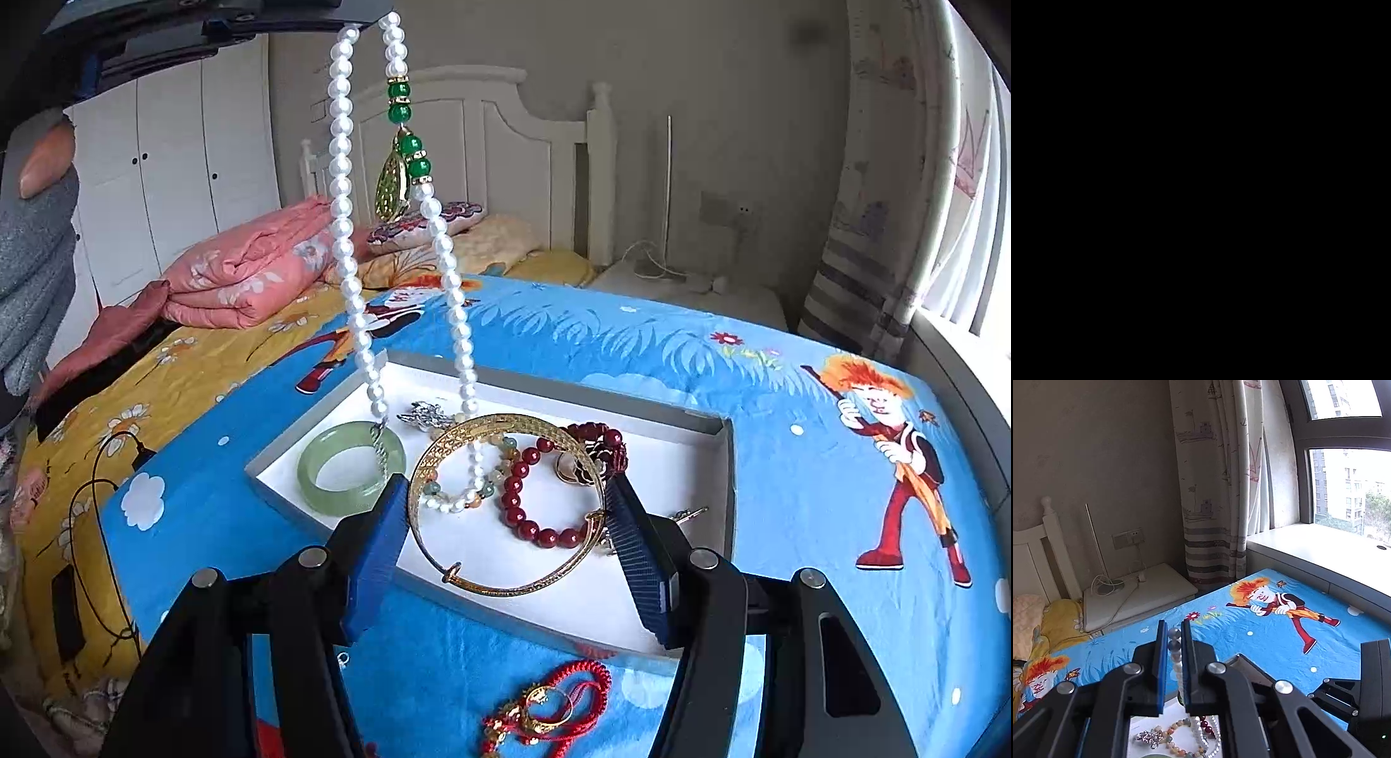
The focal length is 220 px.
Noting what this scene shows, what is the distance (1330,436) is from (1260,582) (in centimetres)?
72.6

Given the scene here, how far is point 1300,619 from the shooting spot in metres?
0.48

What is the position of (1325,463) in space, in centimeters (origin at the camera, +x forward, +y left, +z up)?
(83.3, -61.1, 50.1)

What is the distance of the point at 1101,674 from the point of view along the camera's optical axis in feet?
1.24

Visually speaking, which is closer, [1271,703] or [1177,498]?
[1271,703]

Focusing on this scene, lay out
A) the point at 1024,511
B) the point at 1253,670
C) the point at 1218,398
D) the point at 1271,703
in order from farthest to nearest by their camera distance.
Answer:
the point at 1024,511 > the point at 1218,398 > the point at 1253,670 > the point at 1271,703

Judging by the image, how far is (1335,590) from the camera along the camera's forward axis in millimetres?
539

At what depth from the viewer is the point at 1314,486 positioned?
36.52 inches

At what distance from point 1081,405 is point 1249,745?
1.33 m

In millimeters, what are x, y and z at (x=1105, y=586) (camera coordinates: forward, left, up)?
(1079, 517, -91)

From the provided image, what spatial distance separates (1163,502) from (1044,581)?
801 millimetres

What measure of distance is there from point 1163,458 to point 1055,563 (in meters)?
0.83

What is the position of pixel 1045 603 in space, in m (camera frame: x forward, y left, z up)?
(0.942, 0.845, -0.185)

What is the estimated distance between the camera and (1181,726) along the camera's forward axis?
272 millimetres

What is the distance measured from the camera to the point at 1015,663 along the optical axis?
56.3cm

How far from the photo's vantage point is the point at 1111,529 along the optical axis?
107.3cm

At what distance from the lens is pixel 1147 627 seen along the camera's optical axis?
517mm

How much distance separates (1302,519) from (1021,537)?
4.734 feet

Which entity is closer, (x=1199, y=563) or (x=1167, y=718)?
(x=1167, y=718)

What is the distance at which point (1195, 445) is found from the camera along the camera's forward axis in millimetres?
874

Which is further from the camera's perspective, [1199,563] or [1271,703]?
[1199,563]

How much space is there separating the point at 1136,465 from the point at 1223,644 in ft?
3.32

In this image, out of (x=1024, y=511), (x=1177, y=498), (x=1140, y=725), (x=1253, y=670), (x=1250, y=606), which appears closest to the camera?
(x=1140, y=725)
